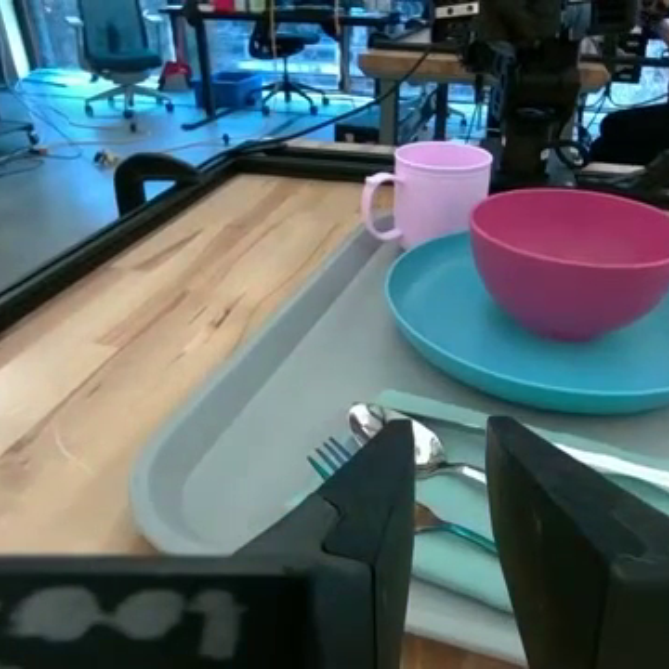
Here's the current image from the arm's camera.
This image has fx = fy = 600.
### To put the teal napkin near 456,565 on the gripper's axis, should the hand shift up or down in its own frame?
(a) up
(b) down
b

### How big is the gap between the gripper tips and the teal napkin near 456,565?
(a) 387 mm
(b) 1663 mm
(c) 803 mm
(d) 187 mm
d

